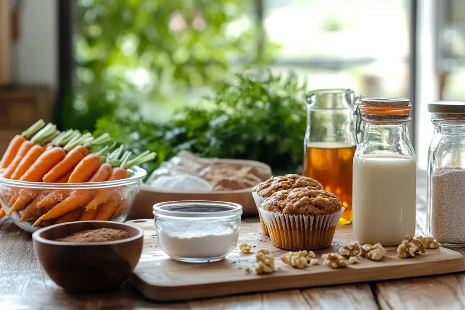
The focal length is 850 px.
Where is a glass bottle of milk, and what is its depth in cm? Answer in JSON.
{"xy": [384, 173], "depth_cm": 83.4}
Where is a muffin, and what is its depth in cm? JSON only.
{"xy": [302, 218], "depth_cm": 82.8}
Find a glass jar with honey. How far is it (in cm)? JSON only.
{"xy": [332, 143], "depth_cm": 96.2}
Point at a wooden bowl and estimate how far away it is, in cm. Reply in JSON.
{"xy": [215, 196], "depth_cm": 98.5}
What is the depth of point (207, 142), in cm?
119.5
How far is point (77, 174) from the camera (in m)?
0.933
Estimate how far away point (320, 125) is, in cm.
96.4
